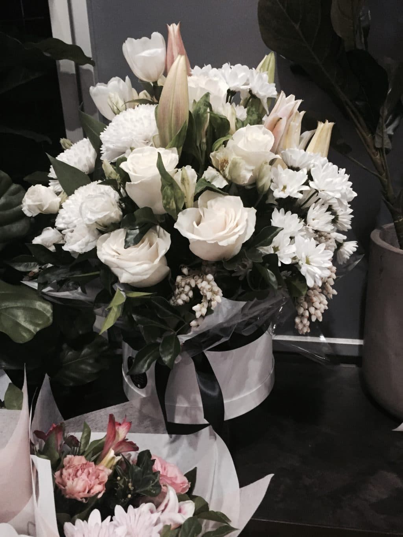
Query: Tell me the actual length of the round gift box.
Result: 20.0cm
Query: Tell me the actual length of the pink lily bud at (173, 103).
Result: 10.9cm
Query: Any idea how wide the white rose at (217, 226) is?
Result: 8.3cm
Query: What width must the gripper clear to close on the pink lily bud at (173, 103)?
Result: 3.3cm
Query: How much jaw opening does the pink carnation at (81, 478) require?
Result: 5.2cm
